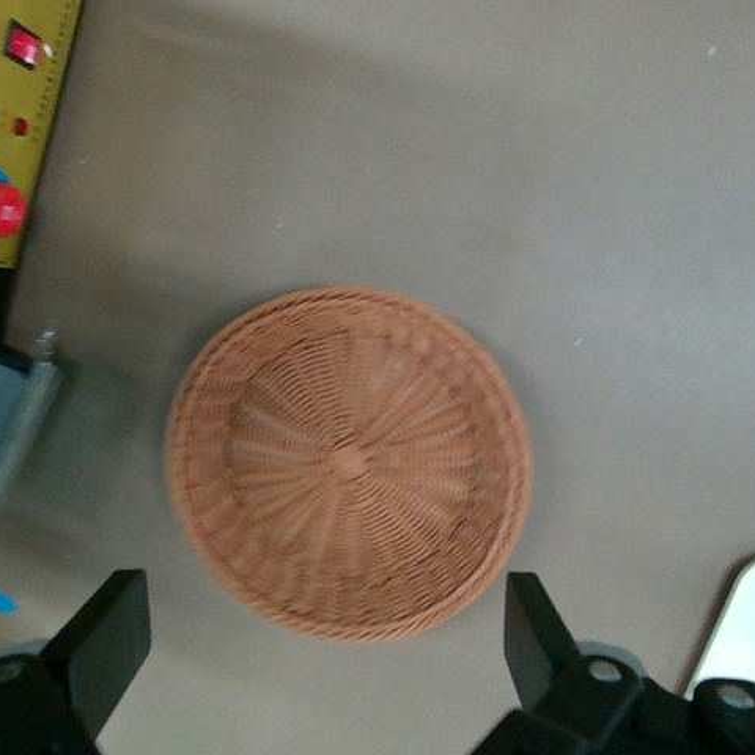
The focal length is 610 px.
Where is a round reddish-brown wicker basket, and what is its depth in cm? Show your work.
Position in the image: (349, 460)
Endpoints: (167, 464), (530, 464)
Size in pixels = 530 - 167 = 363 px
Physical size ≈ 29.1 cm
Distance = focal length · physical size / size in pixels = 610 · 29.1 / 363 = 48.9 cm
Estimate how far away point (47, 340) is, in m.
0.55
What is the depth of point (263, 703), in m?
0.59
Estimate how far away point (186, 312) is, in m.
0.54
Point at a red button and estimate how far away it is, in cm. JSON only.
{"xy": [0, 203], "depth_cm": 45.7}
